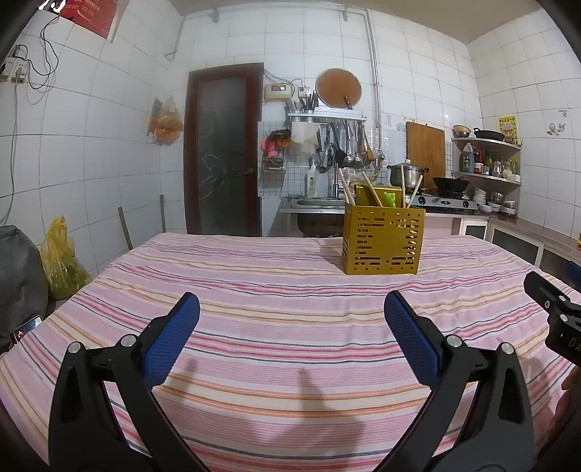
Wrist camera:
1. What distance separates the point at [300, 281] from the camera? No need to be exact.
It's roughly 15 inches from the lens.
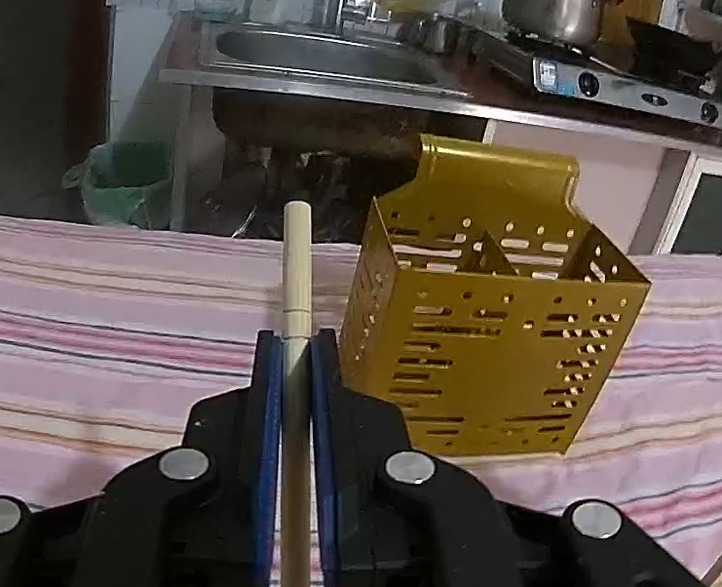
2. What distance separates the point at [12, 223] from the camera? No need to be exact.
It's roughly 17 inches from the lens.
